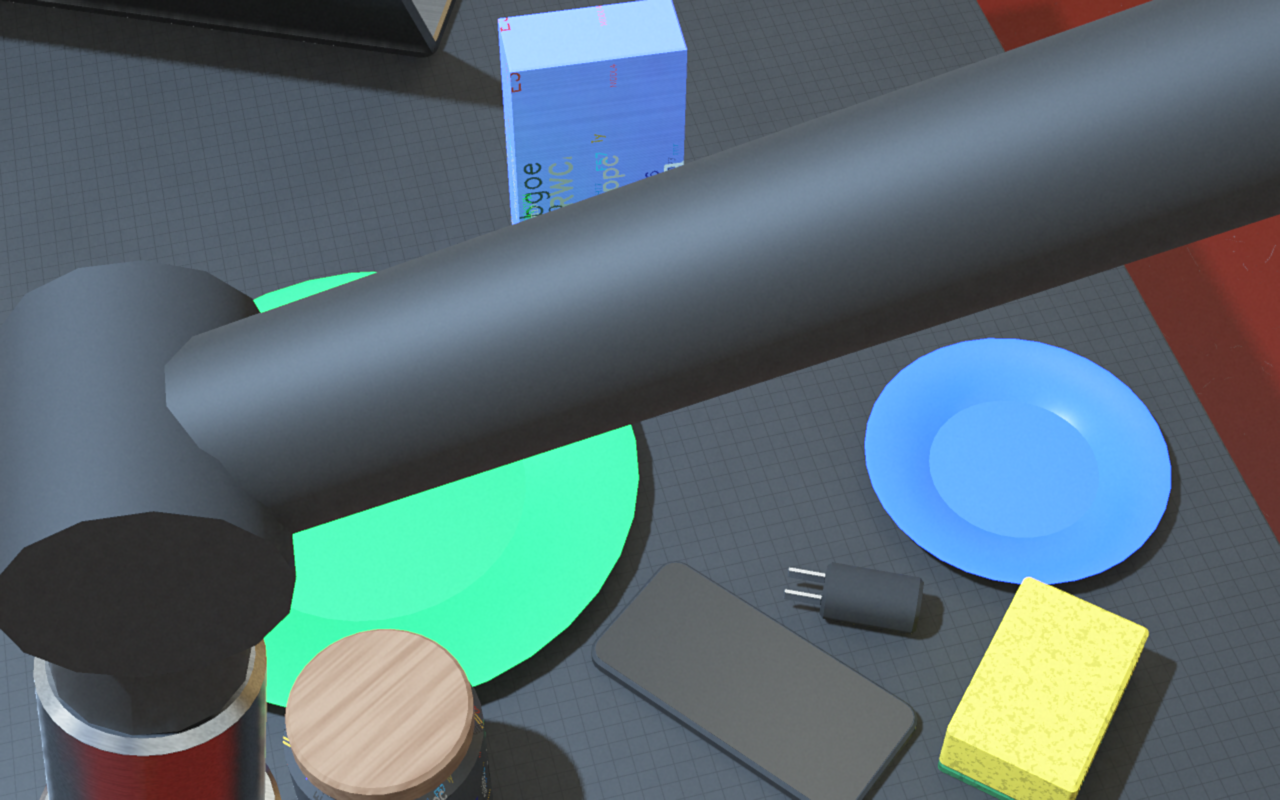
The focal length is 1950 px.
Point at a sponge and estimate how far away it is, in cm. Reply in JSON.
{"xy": [1042, 697], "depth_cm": 87.5}
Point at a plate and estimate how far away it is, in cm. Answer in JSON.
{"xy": [1017, 461], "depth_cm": 99.6}
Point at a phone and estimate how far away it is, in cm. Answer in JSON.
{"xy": [753, 687], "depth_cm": 91.0}
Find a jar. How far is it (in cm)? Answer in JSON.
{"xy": [386, 723], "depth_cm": 79.5}
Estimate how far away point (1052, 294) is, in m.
1.07
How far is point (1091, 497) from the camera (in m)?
0.98
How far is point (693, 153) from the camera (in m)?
1.14
